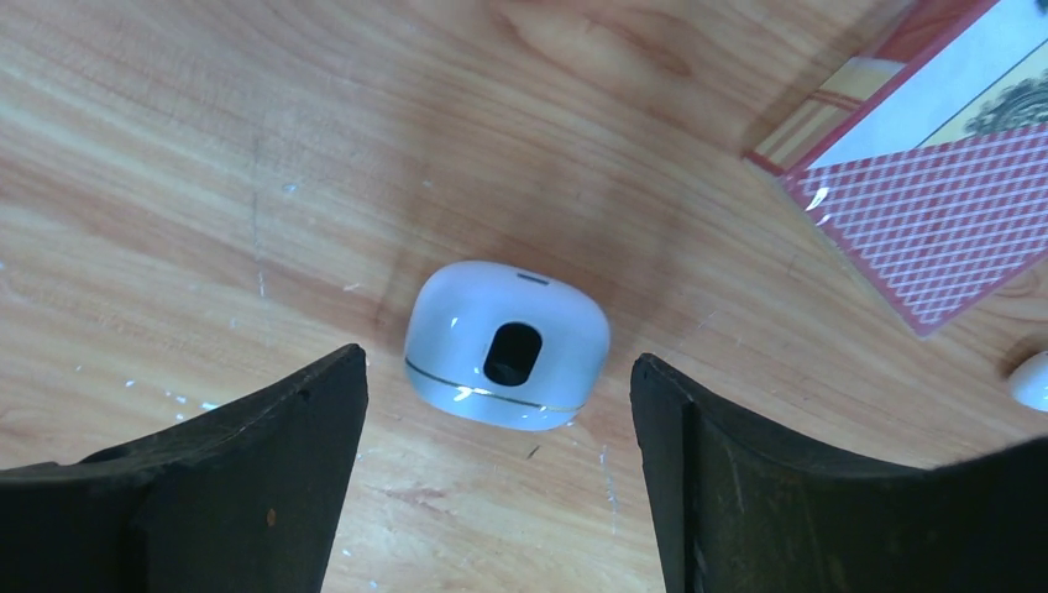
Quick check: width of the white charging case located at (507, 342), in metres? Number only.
0.052
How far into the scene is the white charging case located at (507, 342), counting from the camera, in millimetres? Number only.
134
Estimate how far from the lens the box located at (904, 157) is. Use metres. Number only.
0.115
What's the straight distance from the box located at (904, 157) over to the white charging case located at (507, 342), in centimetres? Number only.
9.9
